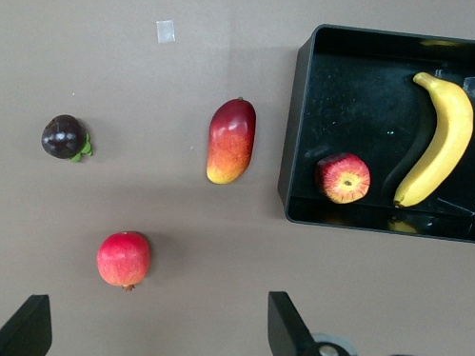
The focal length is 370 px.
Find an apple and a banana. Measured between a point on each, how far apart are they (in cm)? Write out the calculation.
Apple: pixel (341, 174), depth ≈ 49.1 cm
Banana: pixel (436, 163), depth ≈ 50.6 cm
Gap across the image ≈ 14.0 cm
Depth gap = 50.6 - 49.1 = 1.5 cm
Distance = √(gap across the image² + depth gap²) = √(14.0² + 1.5²) = 14.1 cm
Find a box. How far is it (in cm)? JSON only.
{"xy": [358, 103], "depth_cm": 53.3}
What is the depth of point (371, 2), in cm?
50.9
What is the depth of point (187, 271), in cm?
58.8
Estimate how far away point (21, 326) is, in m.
0.124
